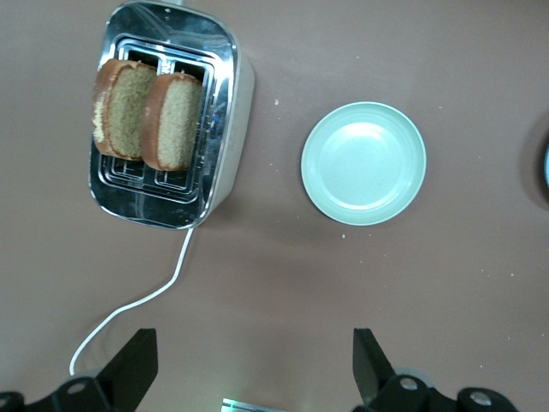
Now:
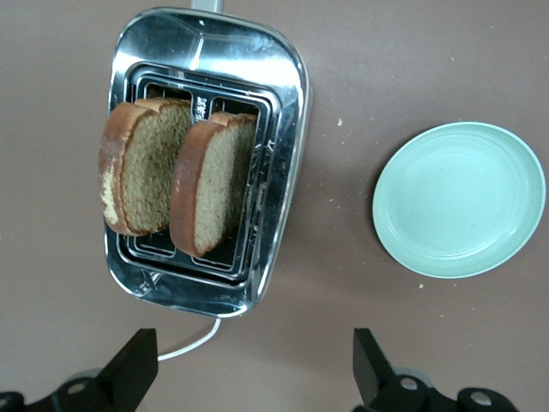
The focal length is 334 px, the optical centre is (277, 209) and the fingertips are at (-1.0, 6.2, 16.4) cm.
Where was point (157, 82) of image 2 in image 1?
[135, 50]
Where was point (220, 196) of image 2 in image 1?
[177, 130]
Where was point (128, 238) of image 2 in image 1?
[108, 161]
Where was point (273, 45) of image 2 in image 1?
[214, 27]
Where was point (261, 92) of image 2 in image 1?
[207, 58]
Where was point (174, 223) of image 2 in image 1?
[143, 139]
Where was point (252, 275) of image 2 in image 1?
[200, 193]
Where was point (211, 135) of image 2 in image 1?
[171, 80]
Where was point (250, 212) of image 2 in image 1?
[199, 145]
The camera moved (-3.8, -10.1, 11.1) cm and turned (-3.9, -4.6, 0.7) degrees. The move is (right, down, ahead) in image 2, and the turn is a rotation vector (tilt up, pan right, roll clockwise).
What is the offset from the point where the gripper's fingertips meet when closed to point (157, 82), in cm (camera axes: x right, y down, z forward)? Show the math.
Same point in image 1: (135, 50)
Lens distortion: small
Without the rotation = (135, 50) rotated by (3.9, 4.6, -0.7) degrees = (159, 28)
Shift in y = 28 − 82 = -54 px
Pixels from centre = 28 − 209 = -181 px
Depth = (focal length × move down − pixels from centre × move ahead) / shift = (334 × (-10.1) − (-181) × 11.1) / (-54) = (-3373.4 − (-2009.1)) / (-54) = -1364.3 / (-54) = 25.3 cm
Right of the camera = (x − centre x) × depth / focal length = (157 − 277) × 25.3 / 334 = -9.1 cm
Down from the camera = (y − centre y) × depth / focal length = (82 − 209) × 25.3 / 334 = -9.6 cm
From the fingertips = (right, down, depth) − fingertips = (-9.1, -9.6, 25.3) − (-1.0, 6.2, 16.4) = (-8.1, -15.8, 8.9) cm
Is that point where the fingertips would close? no
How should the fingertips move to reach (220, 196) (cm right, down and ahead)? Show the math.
Same point in image 1: (177, 130)
Lens distortion: small
Without the rotation = (177, 130) rotated by (3.9, 4.6, -0.7) degrees = (203, 109)
Shift in y = 109 − 196 = -87 px
Pixels from centre = 109 − 209 = -100 px
Depth = (focal length × move down − pixels from centre × move ahead) / shift = (334 × (-10.1) − (-100) × 11.1) / (-87) = (-3373.4 − (-1110)) / (-87) = -2263.4 / (-87) = 26.0 cm
Right of the camera = (x − centre x) × depth / focal length = (220 − 277) × 26.0 / 334 = -4.4 cm
Down from the camera = (y − centre y) × depth / focal length = (196 − 209) × 26.0 / 334 = -1.0 cm
From the fingertips = (right, down, depth) − fingertips = (-4.4, -1.0, 26.0) − (-1.0, 6.2, 16.4) = (-3.4, -7.2, 9.6) cm
Is that point where the fingertips would close? no
